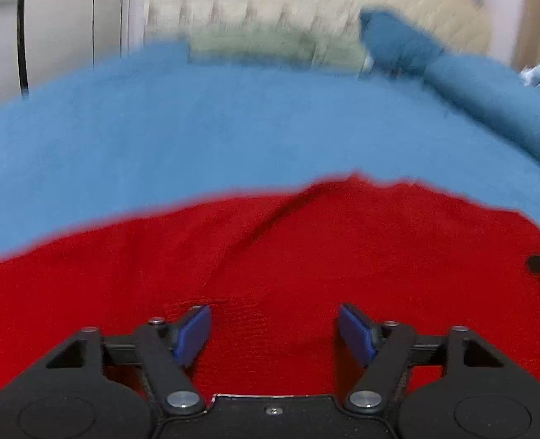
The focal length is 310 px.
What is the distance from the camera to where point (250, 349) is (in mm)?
140

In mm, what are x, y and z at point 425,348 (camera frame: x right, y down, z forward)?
(52, 42, 88)

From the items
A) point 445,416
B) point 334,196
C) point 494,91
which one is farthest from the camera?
point 494,91

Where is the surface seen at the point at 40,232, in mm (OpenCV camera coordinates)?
(-178, 7, 194)

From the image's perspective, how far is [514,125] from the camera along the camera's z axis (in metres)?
0.56

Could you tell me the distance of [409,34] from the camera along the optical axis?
116.8 cm

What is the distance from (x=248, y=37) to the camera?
0.97 m

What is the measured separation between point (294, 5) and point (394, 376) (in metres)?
1.60

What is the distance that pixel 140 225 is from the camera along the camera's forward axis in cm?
20.6

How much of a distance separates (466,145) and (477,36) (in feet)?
4.62

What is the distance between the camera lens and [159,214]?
0.718 ft

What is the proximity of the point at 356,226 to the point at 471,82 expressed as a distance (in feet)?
2.79

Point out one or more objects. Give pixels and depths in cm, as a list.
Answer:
- blue sheet (236,126): 39.0 cm
- single red garment (278,251): 20.0 cm

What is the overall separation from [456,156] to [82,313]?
1.686 ft

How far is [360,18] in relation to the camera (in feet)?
4.13

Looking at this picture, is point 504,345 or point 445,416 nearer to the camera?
point 445,416

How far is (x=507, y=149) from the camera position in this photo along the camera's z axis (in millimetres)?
545

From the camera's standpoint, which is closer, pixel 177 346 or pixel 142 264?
pixel 177 346
